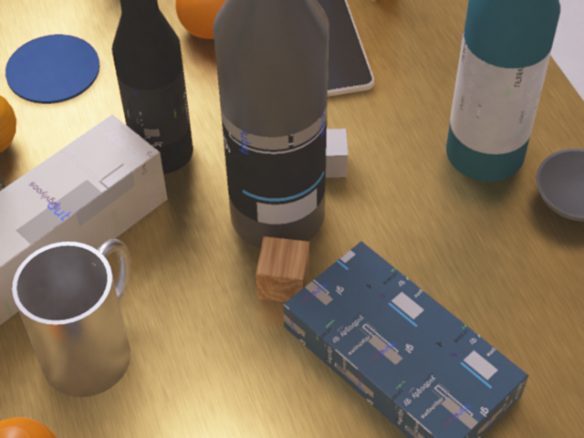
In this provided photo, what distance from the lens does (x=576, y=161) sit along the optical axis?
1036mm

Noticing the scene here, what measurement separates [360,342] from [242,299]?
125 millimetres

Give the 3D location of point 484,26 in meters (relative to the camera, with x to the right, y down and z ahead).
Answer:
(0.157, -0.157, 0.899)

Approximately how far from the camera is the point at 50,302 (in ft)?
2.975

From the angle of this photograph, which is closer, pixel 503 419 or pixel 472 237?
pixel 503 419

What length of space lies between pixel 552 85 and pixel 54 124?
0.501 metres

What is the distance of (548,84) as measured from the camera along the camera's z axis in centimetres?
111.5

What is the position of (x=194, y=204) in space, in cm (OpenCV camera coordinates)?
(-9.1, -1.3, 102.7)

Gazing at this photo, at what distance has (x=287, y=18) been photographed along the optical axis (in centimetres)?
79.7

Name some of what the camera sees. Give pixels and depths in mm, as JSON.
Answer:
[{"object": "coaster", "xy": [52, 68], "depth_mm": 1130}, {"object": "cube", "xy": [282, 268], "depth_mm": 934}]

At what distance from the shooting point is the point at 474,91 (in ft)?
3.146

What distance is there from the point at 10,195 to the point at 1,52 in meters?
0.263

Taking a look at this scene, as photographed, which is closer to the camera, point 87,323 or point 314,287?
point 87,323

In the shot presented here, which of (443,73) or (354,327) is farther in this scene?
(443,73)

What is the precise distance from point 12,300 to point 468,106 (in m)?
0.432

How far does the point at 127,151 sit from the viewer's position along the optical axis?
977 mm

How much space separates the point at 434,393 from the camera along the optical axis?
2.837ft

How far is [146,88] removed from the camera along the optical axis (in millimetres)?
957
